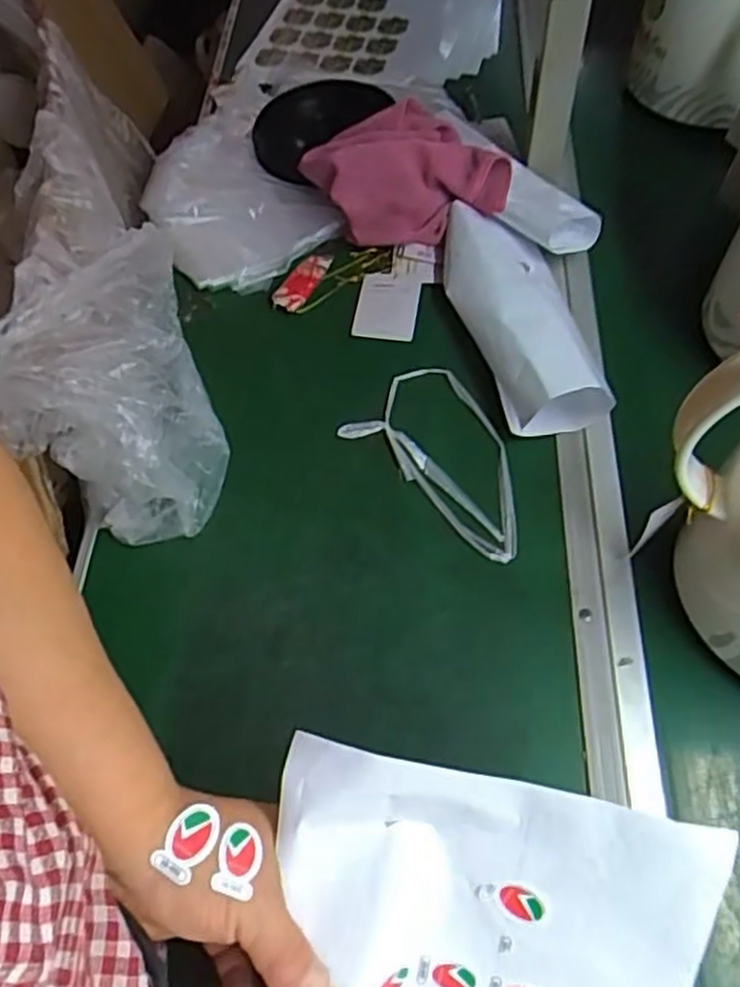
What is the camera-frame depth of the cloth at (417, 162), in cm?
64.4
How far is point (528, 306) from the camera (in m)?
0.550
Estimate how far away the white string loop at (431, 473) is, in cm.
53.7
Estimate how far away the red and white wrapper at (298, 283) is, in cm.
63.2
